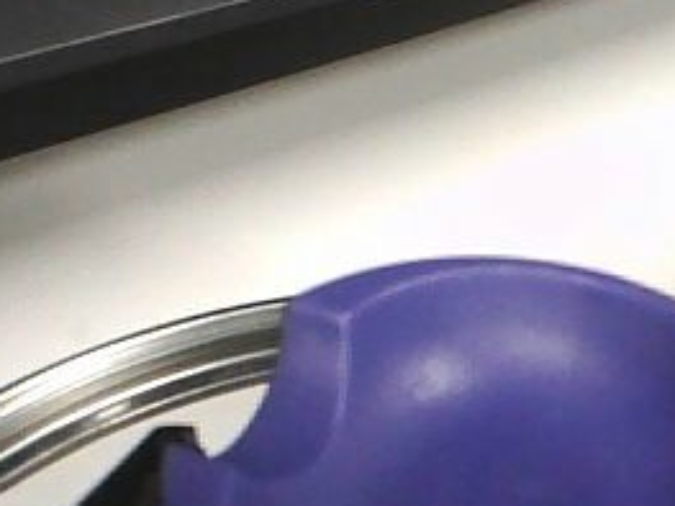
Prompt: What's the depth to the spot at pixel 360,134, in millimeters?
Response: 382 mm

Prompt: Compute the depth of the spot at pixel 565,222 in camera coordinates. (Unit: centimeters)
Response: 44.0 cm

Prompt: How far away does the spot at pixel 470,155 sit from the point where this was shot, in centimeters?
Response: 40.8 cm

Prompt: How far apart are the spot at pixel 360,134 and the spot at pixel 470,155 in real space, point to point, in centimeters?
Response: 4.5 cm

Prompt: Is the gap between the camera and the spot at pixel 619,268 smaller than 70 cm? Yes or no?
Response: Yes

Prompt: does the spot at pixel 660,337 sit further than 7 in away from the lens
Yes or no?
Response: No

